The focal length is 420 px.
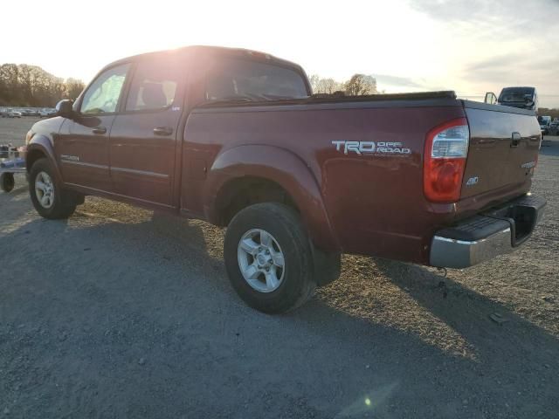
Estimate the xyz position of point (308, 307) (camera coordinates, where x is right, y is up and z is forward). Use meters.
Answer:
(0.23, -0.77, 3.33)

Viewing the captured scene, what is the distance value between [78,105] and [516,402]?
5.20 meters

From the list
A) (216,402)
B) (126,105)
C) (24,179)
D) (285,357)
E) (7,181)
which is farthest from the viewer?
(24,179)

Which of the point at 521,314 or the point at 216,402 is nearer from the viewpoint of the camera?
the point at 216,402

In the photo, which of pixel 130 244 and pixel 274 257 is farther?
pixel 130 244

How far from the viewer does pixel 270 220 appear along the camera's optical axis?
304 cm

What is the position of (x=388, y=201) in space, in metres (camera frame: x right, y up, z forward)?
(0.65, 0.05, 2.53)

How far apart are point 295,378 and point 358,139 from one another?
146cm

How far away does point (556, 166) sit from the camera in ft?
45.3

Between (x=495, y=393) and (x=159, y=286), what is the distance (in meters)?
2.60

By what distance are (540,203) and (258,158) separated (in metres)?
2.20

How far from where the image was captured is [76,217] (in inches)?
227

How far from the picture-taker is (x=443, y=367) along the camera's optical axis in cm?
259

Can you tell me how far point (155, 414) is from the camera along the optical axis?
2.13m

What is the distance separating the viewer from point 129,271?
396 cm

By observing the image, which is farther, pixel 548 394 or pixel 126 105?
pixel 126 105

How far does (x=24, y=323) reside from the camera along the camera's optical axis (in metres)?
2.97

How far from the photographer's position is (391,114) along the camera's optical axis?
95.8 inches

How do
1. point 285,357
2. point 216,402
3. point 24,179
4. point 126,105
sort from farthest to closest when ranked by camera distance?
point 24,179 > point 126,105 > point 285,357 > point 216,402

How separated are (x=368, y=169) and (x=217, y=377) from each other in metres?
1.51

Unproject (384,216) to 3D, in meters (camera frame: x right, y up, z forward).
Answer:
(0.64, -0.05, 2.57)

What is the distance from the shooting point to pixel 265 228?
3068mm

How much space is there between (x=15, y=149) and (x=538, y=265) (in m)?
8.94
